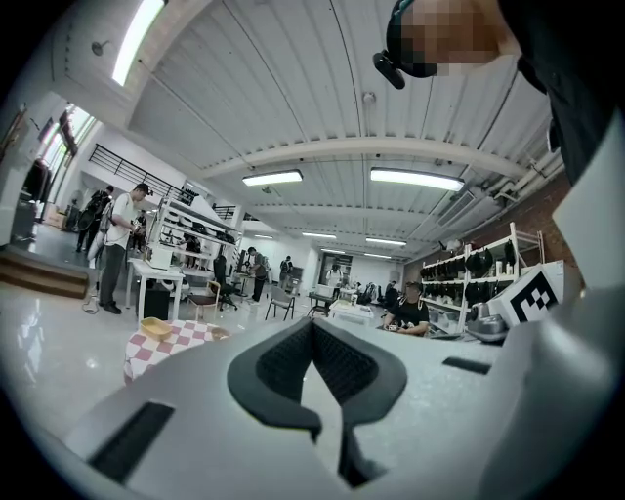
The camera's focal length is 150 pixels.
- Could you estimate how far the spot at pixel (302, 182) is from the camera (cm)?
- about 284.7 cm
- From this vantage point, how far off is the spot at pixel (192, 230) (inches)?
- about 97.7 in
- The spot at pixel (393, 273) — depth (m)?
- about 5.259 m
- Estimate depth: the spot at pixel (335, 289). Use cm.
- about 391.6 cm
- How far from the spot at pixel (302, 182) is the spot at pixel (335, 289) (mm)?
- about 2837 mm
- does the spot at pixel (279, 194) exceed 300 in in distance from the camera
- no
